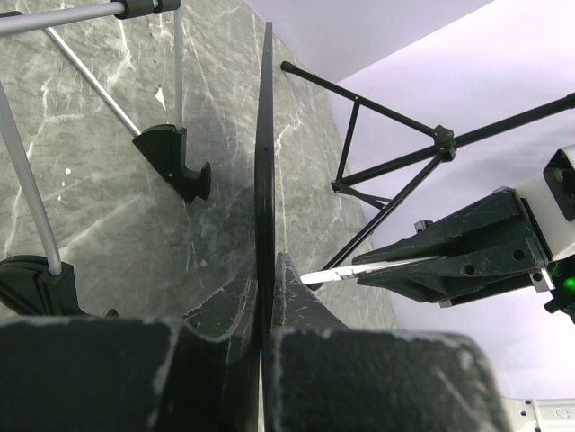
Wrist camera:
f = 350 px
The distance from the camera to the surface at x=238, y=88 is 48.1 cm.
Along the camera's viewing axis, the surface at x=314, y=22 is 75.0 cm out.
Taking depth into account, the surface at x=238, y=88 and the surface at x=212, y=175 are 17.9 cm apart.
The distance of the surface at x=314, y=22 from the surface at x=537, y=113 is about 47.3 cm.
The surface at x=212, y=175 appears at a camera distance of 36.2 cm.
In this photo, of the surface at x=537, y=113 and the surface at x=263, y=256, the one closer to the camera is the surface at x=263, y=256.
